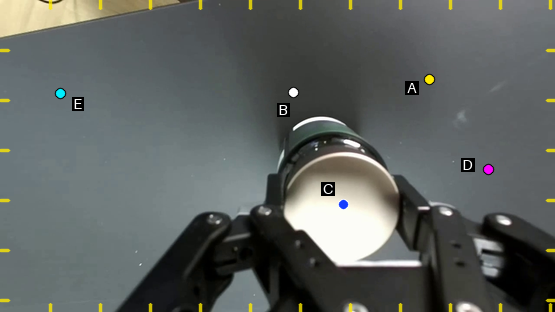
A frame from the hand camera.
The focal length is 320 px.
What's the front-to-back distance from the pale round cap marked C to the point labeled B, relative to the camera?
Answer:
I'd say 0.111 metres.
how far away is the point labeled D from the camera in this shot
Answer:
The camera is 0.266 metres from the point labeled D.
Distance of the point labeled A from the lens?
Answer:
Estimated at 0.253 metres.
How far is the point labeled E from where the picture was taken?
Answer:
It's about 0.270 metres away.
